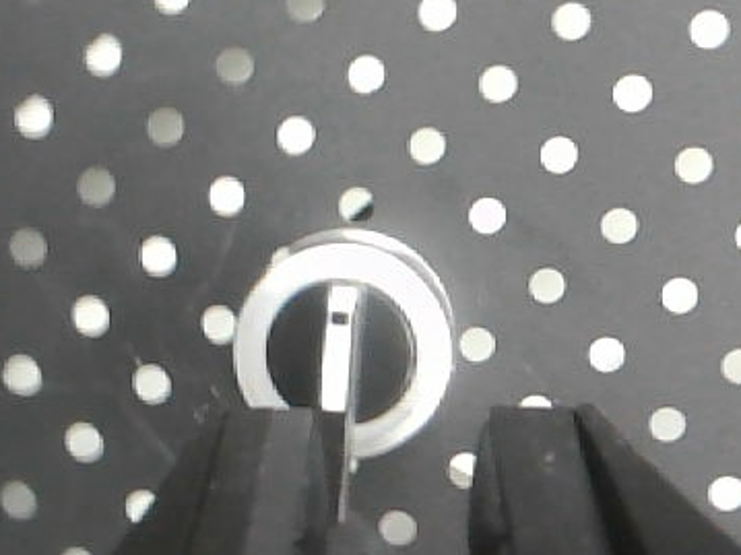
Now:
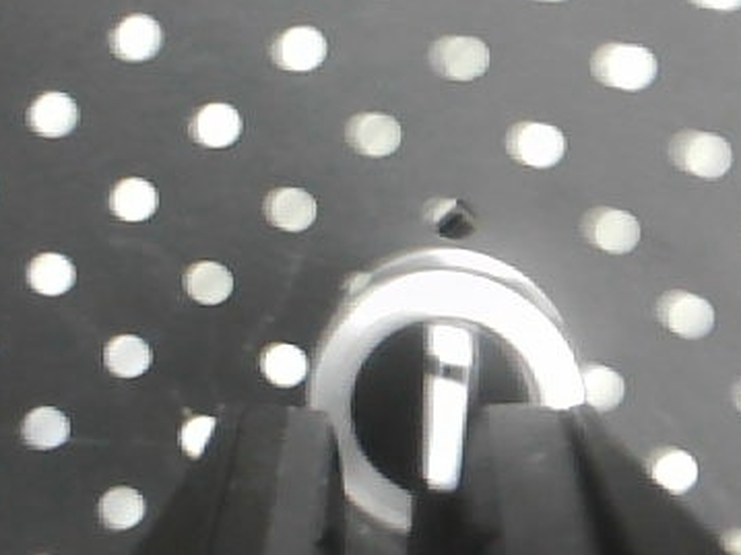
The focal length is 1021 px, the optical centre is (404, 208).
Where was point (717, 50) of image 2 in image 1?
[566, 71]
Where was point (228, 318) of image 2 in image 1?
[172, 284]
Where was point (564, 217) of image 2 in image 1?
[445, 203]
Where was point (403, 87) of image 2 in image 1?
[316, 97]
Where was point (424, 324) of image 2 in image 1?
[325, 285]
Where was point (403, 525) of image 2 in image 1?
hidden
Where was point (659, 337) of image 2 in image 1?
[521, 302]
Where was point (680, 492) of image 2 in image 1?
hidden
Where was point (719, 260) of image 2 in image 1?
[571, 240]
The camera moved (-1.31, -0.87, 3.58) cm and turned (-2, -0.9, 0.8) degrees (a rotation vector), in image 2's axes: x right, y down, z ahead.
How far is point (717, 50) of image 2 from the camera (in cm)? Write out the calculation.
Match in image 1: (566, 71)
Lens distortion: small
Corrected for the turn = (566, 71) rotated by (2, 0.9, -0.8) degrees = (581, 32)
Parallax in x = 581 - 717 = -136 px
Pixels from centre = 581 - 404 = 177 px
Depth = (focal length * move right - pixels from centre * move ahead) / parallax = (1021 * (-1.31) - 177 * 3.58) / (-136) = (-1337.51 - 633.66) / (-136) = -1971.17 / (-136) = 14.5 cm
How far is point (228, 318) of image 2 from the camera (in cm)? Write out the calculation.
Match in image 1: (172, 284)
Lens distortion: small
Corrected for the turn = (172, 284) rotated by (2, 0.9, -0.8) degrees = (190, 251)
Parallax in y = 251 - 318 = -67 px
Pixels from centre = 251 - 208 = 43 px
Depth = (focal length * move down - pixels from centre * move ahead) / parallax = (1021 * (-0.87) - 43 * 3.58) / (-67) = (-888.27 - 153.94) / (-67) = -1042.21 / (-67) = 15.6 cm
